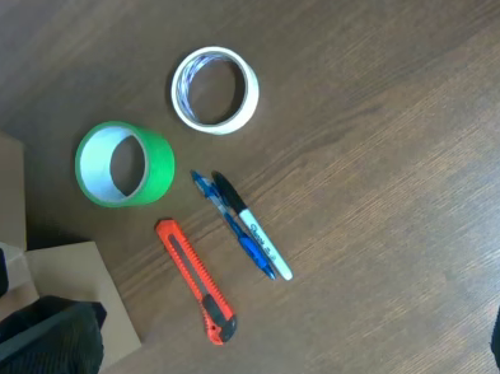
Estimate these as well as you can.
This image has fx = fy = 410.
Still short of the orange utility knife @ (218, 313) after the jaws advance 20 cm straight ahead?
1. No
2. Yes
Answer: 2
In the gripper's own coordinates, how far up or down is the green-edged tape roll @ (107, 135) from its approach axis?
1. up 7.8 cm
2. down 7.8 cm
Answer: 2
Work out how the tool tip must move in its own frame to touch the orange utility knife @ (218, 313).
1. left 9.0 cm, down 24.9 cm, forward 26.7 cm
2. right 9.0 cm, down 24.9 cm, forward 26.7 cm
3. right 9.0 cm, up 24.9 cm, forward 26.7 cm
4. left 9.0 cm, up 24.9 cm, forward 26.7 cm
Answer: 1
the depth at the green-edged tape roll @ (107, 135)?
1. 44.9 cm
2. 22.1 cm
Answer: 1
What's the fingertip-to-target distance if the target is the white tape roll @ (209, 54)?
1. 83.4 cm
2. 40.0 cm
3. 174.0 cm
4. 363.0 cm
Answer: 2
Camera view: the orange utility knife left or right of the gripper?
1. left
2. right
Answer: 1
